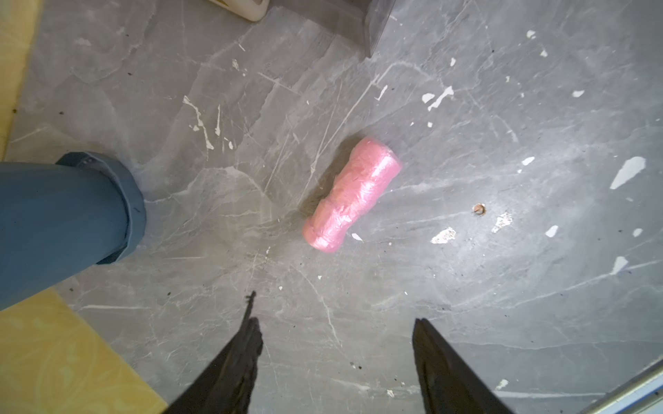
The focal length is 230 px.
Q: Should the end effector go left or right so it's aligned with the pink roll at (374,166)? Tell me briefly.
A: Relative to the gripper, the pink roll at (374,166) is on the right.
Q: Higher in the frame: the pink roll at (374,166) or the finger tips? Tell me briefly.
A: The pink roll at (374,166) is higher in the frame.
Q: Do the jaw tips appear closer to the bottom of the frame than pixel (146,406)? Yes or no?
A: No.
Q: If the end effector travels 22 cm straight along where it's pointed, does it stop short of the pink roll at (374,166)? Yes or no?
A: no
